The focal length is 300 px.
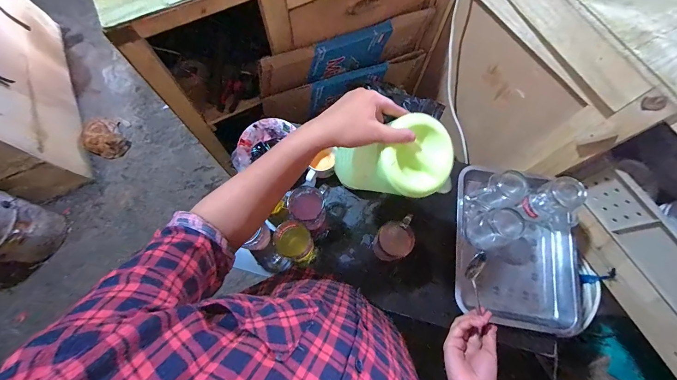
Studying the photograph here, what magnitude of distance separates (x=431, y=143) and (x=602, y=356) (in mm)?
1353

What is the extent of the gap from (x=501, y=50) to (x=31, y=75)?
2105mm

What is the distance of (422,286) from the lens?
2.177ft

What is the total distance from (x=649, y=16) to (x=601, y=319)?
1.106 metres

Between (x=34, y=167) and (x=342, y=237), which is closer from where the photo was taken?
(x=342, y=237)

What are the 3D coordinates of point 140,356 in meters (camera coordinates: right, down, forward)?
(-0.140, 0.117, 0.208)

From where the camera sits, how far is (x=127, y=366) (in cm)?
19.9

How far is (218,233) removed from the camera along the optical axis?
388 millimetres

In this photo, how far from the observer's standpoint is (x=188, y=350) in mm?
222

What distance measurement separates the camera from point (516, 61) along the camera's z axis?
757mm

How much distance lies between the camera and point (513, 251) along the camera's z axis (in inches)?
27.39

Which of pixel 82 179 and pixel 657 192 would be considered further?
pixel 82 179

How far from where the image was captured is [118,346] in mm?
203

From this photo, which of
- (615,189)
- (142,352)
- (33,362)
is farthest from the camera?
(615,189)

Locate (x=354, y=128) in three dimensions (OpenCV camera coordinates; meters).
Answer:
(0.020, -0.075, 0.358)

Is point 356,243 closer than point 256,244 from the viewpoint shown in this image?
No

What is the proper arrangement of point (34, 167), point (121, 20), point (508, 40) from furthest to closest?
1. point (34, 167)
2. point (508, 40)
3. point (121, 20)

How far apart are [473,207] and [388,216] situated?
20.6 centimetres

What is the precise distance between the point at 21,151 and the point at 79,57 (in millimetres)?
917

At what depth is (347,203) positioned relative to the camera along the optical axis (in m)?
0.732

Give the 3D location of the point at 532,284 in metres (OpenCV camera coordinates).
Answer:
(0.443, 0.217, 0.674)

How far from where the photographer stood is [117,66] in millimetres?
1835

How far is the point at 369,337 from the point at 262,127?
0.579m
